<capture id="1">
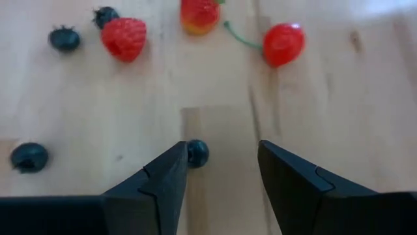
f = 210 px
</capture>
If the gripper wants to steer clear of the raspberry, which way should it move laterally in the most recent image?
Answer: Right.
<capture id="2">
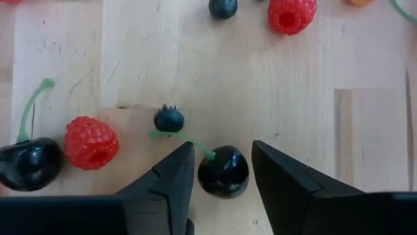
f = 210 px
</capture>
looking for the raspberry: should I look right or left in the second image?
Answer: Left.
